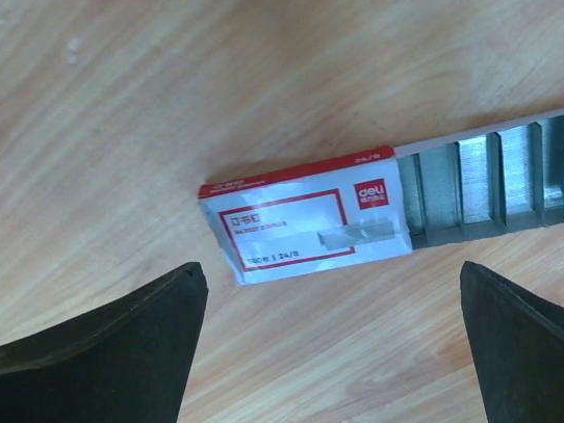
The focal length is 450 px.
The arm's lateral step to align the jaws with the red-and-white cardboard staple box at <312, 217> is 0.1 cm left.
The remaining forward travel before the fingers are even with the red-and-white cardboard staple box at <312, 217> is 1.7 cm.
